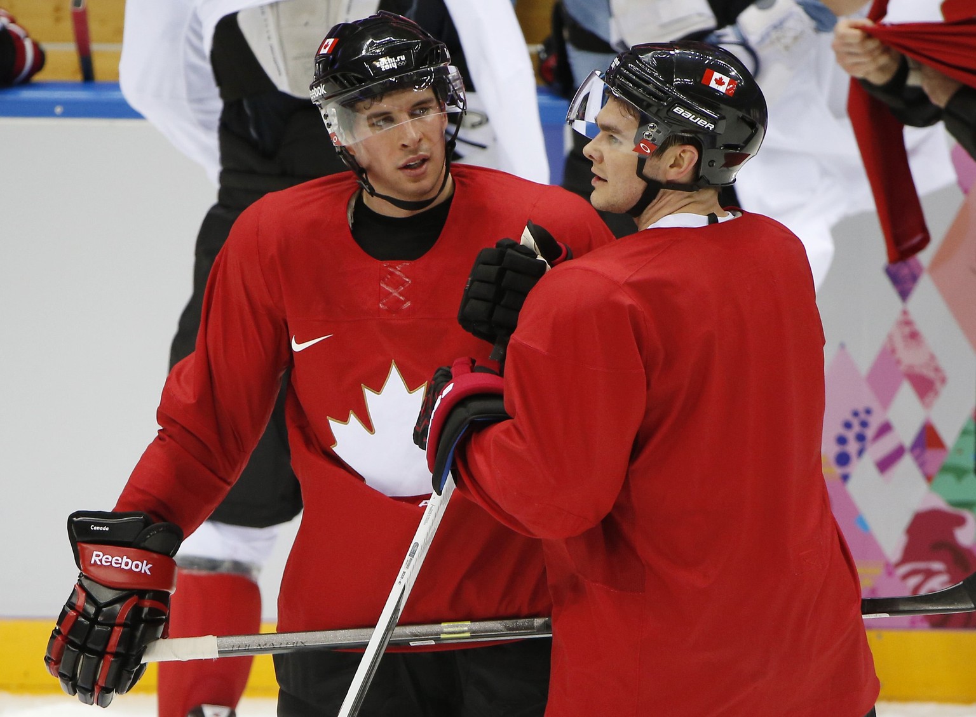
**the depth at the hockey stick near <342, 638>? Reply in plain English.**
Somewhere near 268 centimetres.

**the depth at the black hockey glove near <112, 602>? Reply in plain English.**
Somewhere near 270 centimetres.

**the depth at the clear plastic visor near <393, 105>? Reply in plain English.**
Somewhere near 273 centimetres.

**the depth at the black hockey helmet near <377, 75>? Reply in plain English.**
Somewhere near 269 centimetres.

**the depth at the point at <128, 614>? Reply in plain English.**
Somewhere near 269 centimetres.

